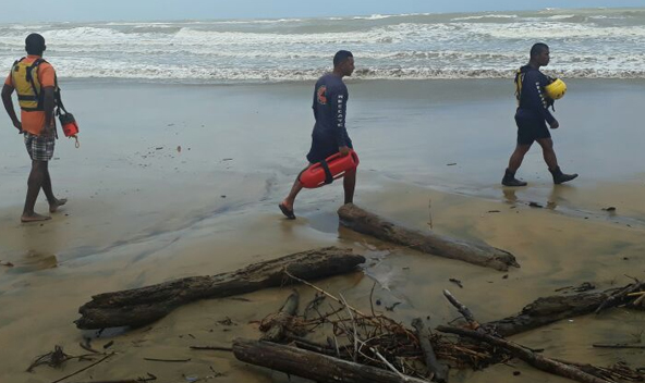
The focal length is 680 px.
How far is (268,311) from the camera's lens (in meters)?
4.38

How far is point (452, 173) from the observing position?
8.63 m

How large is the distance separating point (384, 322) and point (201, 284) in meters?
1.25

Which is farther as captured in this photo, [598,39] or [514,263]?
[598,39]

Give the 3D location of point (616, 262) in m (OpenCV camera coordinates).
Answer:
(2.23, 0.54, 5.20)

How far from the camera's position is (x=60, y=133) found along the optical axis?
11409mm

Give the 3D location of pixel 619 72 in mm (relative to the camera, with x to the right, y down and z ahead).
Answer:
(8076, -3245, 18687)

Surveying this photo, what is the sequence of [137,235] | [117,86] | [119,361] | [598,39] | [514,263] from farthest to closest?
[598,39]
[117,86]
[137,235]
[514,263]
[119,361]

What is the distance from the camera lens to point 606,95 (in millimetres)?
14456

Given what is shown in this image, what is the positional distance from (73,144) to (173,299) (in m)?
7.02

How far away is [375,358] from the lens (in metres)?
3.36

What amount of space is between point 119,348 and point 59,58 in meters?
25.3

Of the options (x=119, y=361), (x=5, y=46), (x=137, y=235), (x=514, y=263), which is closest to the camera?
(x=119, y=361)

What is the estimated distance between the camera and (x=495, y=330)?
3857mm

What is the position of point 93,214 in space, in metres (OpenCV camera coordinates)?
(-2.36, 0.24, 6.94)

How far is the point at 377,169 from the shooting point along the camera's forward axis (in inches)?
351

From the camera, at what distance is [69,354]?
12.5 ft

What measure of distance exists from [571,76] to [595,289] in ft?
50.2

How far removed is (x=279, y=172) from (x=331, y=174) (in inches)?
85.4

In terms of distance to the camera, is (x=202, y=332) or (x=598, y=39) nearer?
(x=202, y=332)

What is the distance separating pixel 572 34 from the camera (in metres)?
28.1

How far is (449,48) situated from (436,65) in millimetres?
4267

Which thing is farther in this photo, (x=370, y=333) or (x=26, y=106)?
(x=26, y=106)
